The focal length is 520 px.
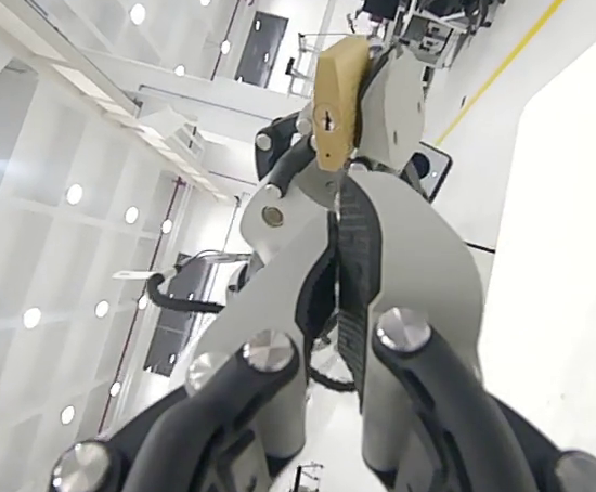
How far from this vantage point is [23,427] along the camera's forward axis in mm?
5673

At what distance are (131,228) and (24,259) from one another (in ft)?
6.13

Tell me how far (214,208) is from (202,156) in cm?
74.6

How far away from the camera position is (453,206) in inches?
160.16

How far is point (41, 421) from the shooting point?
5.86 metres

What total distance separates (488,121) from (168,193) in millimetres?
4805

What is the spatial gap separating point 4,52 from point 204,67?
9.801 ft

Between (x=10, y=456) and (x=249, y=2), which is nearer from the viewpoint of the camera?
(x=10, y=456)

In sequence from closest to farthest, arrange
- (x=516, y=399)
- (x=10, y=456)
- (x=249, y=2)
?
(x=516, y=399)
(x=10, y=456)
(x=249, y=2)

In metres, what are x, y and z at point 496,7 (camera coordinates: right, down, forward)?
(1.771, -2.111, 4.359)

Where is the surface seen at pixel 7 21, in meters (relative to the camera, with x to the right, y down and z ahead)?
(-2.143, -1.663, 3.669)

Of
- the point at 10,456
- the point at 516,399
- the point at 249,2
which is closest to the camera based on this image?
the point at 516,399

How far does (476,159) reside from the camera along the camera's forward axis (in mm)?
3767

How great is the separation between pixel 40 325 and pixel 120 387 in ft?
5.33

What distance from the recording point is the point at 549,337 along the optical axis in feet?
1.54

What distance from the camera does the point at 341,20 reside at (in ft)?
20.93

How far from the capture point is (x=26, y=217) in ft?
16.32

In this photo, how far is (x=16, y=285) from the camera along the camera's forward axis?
5.09 m

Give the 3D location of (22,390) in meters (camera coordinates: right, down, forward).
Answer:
(-2.886, 1.514, 5.531)

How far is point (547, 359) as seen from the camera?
466 millimetres

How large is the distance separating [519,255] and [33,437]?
6.44 meters
